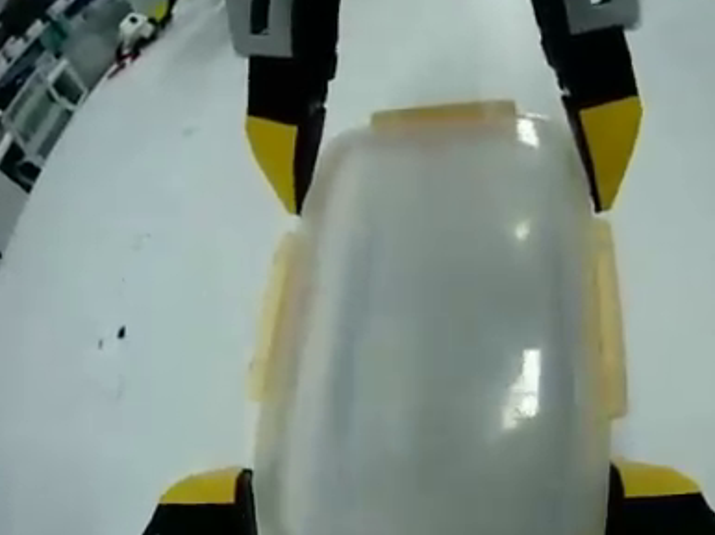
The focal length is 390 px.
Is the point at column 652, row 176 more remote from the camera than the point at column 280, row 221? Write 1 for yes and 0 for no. 0
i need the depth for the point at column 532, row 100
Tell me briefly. Maybe 23.0 cm.
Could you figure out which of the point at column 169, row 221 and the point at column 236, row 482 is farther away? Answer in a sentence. The point at column 169, row 221 is the farther one.
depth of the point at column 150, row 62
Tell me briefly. Around 58.4 cm.
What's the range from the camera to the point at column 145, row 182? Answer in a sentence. I'd estimate 35.9 cm.
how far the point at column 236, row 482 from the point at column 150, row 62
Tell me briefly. Around 74.8 cm, point to point.
